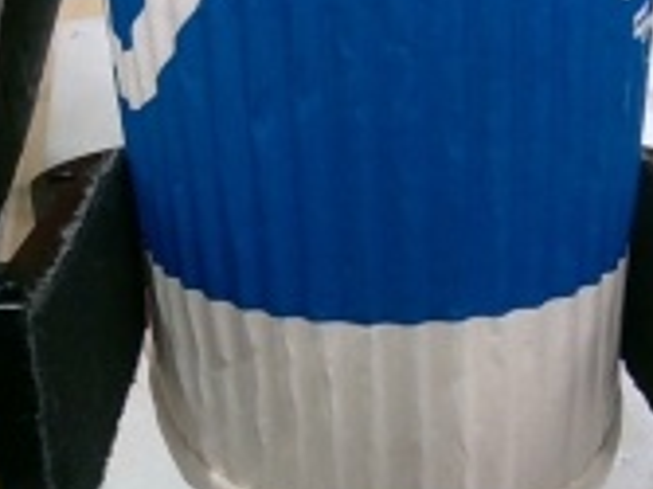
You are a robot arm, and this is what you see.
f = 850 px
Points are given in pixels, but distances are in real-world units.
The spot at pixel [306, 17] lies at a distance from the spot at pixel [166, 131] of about 2.0 centimetres.
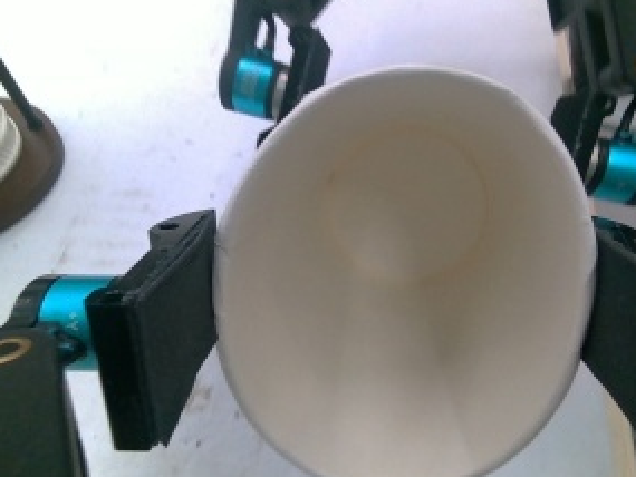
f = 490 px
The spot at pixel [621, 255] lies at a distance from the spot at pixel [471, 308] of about 4.7 centimetres.
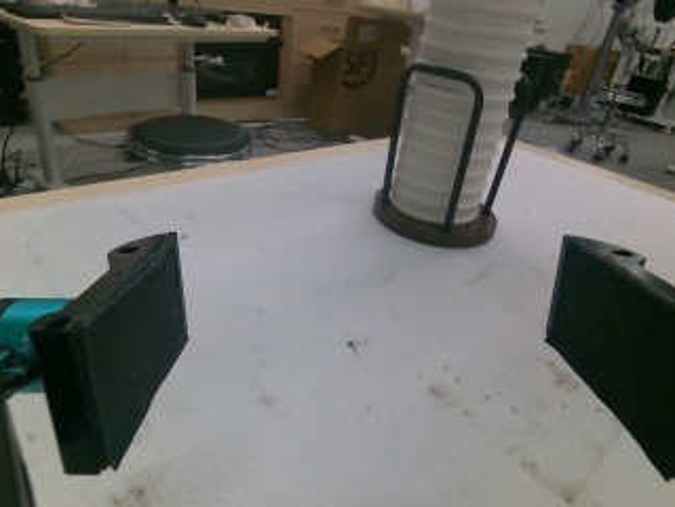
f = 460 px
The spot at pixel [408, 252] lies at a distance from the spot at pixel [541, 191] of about 24.2 centimetres.
